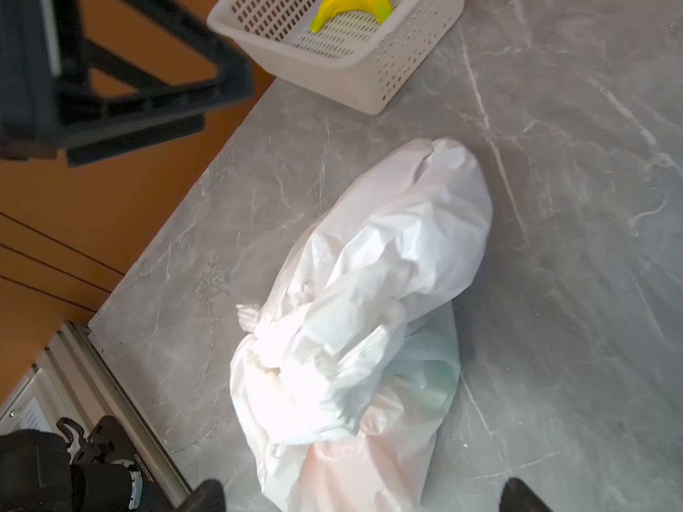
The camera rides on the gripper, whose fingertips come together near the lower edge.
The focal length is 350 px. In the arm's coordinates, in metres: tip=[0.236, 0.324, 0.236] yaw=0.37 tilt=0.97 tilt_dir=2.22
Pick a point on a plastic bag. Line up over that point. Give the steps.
Plastic bag: pixel (346, 359)
Going straight down, the gripper lands at: (461, 482)
Error right in the picture: about -0.024 m
Error up in the picture: about 0.051 m
Picture right, in the arm's axes = (cos(yaw), sin(yaw)) = (cos(0.37), sin(0.37)) = (0.932, 0.362)
Picture up, in the arm's axes = (-sin(yaw), cos(yaw)) = (-0.362, 0.932)
Move = error right * picture right + error up * picture up = -0.024 * (0.932, 0.362) + 0.051 * (-0.362, 0.932) = (-0.041, 0.039) m
Goal = tip + move = (0.236, 0.324) + (-0.041, 0.039) = (0.195, 0.363) m
Length of the move = sqrt((-0.041)^2 + 0.039^2) = 0.057 m
Lined up before moving (within 0.02 m)? 0.057 >= 0.02, so no
